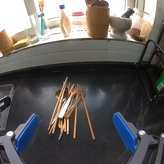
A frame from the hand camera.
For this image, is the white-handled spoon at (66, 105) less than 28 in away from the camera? Yep.
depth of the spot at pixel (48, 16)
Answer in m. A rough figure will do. About 0.37 m.
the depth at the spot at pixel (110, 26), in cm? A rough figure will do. About 40 cm.
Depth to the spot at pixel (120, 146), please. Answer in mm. About 255 mm.
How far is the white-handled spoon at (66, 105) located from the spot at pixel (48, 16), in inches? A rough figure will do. About 18 in.
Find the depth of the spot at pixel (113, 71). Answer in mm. About 477 mm.
